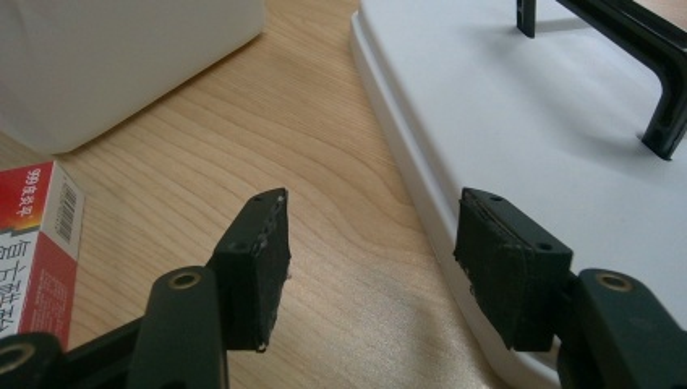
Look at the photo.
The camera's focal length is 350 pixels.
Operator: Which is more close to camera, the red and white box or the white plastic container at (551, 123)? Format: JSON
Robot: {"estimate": "red and white box"}
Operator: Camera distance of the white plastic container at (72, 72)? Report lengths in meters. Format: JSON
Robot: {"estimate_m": 0.15}
